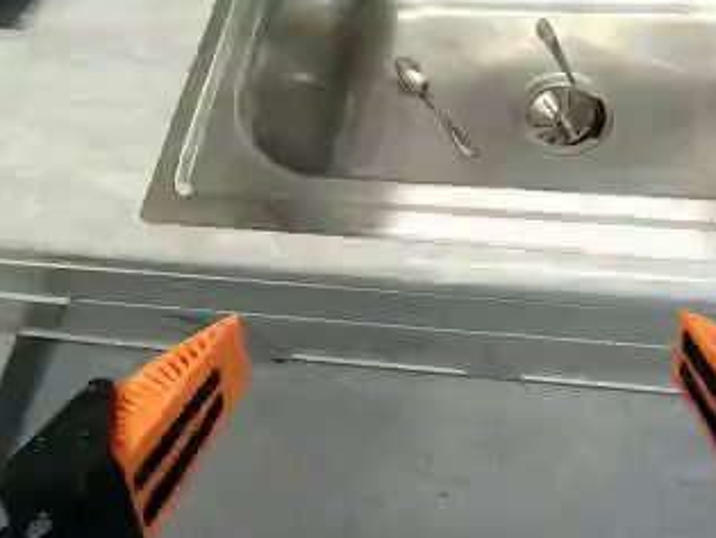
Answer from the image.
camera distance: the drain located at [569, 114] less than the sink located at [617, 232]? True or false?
False.
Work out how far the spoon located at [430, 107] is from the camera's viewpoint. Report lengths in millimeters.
Approximately 632 mm.
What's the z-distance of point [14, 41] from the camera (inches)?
Approximately 20.1 in.
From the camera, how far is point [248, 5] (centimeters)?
Approximately 46.2 cm.
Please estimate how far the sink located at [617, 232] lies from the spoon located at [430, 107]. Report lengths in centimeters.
Approximately 35.6 cm.
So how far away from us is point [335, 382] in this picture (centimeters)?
Approximately 123.5 cm.
